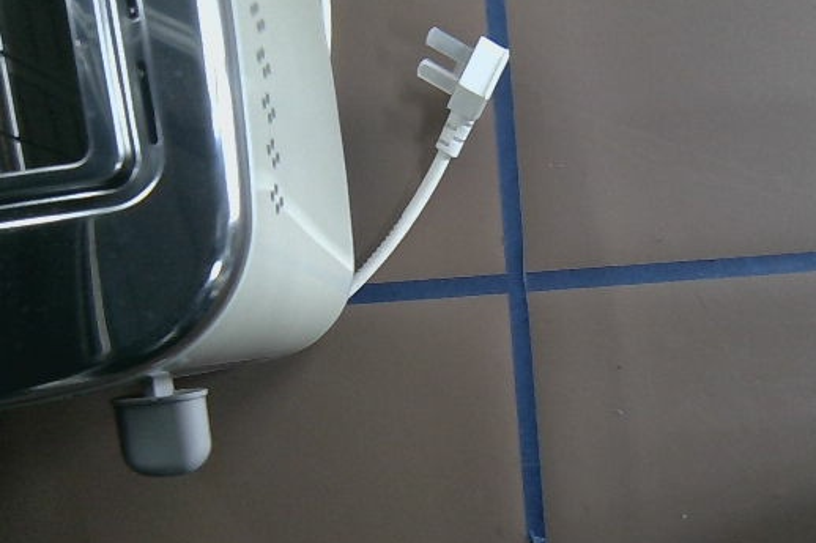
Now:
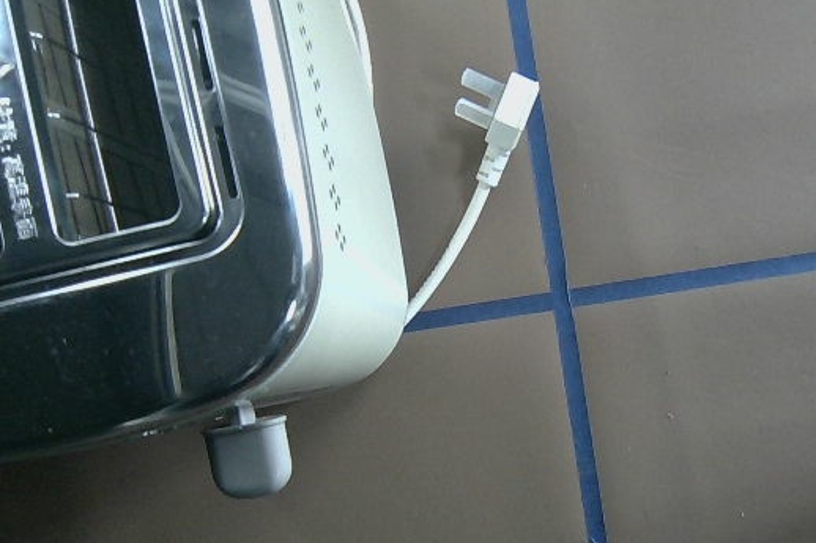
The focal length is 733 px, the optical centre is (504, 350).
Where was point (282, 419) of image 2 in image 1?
[203, 393]
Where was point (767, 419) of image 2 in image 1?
[717, 420]
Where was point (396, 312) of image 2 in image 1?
[339, 282]
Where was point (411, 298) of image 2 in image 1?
[358, 268]
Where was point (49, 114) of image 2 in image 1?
out of view
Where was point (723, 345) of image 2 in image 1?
[679, 342]
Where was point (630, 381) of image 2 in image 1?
[582, 373]
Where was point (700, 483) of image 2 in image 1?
[644, 482]
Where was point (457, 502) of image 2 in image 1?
[392, 487]
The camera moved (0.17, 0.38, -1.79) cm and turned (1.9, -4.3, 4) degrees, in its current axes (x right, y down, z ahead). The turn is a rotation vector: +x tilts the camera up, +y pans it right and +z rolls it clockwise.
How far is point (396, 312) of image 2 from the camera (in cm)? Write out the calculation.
Same point in image 1: (339, 282)
Lens distortion: small
With the camera's turn undone = (339, 282) rotated by (-1.9, 4.3, -4) degrees = (393, 317)
Disparity in y = 317 − 312 = 5 px, too small to triangulate
Depth ≈ 34.6 cm
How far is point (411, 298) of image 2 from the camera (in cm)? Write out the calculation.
Same point in image 1: (358, 268)
Lens distortion: small
With the camera's turn undone = (358, 268) rotated by (-1.9, 4.3, -4) degrees = (410, 302)
Disparity in y = 302 − 298 = 4 px, too small to triangulate
Depth ≈ 38.8 cm
